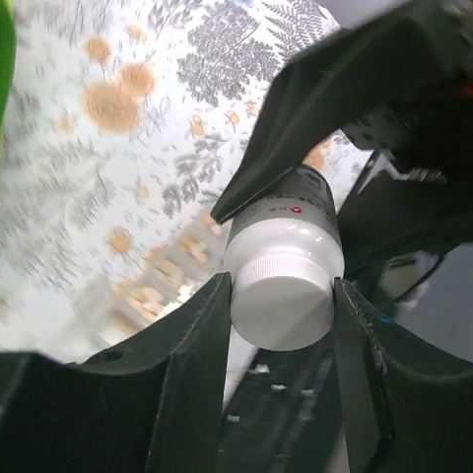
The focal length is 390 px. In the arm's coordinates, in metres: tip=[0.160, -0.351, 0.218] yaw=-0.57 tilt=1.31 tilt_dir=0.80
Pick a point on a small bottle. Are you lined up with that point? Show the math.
Small bottle: pixel (285, 260)
Going straight down, the gripper lands at: (283, 286)
Gap right in the picture ≈ -0.009 m
Gap up in the picture ≈ 0.005 m
Picture right, in the arm's axes = (cos(yaw), sin(yaw)) = (cos(-0.57), sin(-0.57)) = (0.842, -0.540)
Picture up, in the arm's axes = (-sin(yaw), cos(yaw)) = (0.540, 0.842)
Move = gap right × picture right + gap up × picture up = -0.009 × (0.842, -0.540) + 0.005 × (0.540, 0.842) = (-0.005, 0.009) m
Target = tip + move = (0.160, -0.351) + (-0.005, 0.009) = (0.155, -0.342) m
Distance to move = √((-0.005)² + 0.009²) = 0.010 m
Lined up (within 0.02 m)? 0.010 < 0.02, so yes
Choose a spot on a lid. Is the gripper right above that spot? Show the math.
Lid: pixel (282, 301)
Going straight down, the gripper lands at: (283, 286)
Gap right in the picture ≈ -0.007 m
Gap up in the picture ≈ -0.008 m
Picture right, in the arm's axes = (cos(yaw), sin(yaw)) = (cos(-0.57), sin(-0.57)) = (0.842, -0.540)
Picture up, in the arm's axes = (-sin(yaw), cos(yaw)) = (0.540, 0.842)
Move = gap right × picture right + gap up × picture up = -0.007 × (0.842, -0.540) + (-0.008) × (0.540, 0.842) = (-0.010, -0.003) m
Target = tip + move = (0.160, -0.351) + (-0.010, -0.003) = (0.150, -0.354) m
Distance to move = √((-0.010)² + (-0.003)²) = 0.010 m
Lined up (within 0.02 m)? 0.010 < 0.02, so yes
